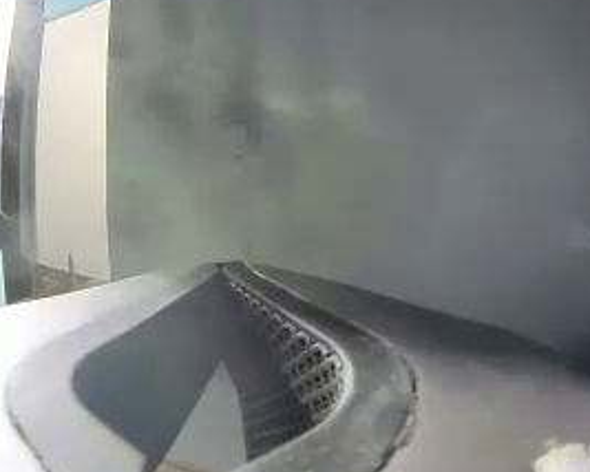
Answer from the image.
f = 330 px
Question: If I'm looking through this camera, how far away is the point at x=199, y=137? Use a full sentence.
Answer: The camera sees the point at x=199, y=137 at a depth of 72.4 centimeters.

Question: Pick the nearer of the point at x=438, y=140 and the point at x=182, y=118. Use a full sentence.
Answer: Depth-wise, of the point at x=438, y=140 and the point at x=182, y=118, the nearer is the point at x=438, y=140.

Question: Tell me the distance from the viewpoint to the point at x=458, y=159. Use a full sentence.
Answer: The point at x=458, y=159 lies at roughly 62.2 centimeters from the camera.

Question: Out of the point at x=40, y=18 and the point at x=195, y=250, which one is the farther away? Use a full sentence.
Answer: Of the two, the point at x=40, y=18 and the point at x=195, y=250, the farther is the point at x=40, y=18.

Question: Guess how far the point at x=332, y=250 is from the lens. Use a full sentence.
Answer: The distance from the camera to the point at x=332, y=250 is 71.1 centimeters.

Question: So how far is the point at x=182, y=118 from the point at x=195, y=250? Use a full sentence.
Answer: In the real scene, the point at x=182, y=118 and the point at x=195, y=250 are separated by 31.7 centimeters, point to point.

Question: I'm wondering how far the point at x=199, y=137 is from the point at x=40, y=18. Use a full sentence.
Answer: Between the point at x=40, y=18 and the point at x=199, y=137, the distance is 141.3 centimeters.

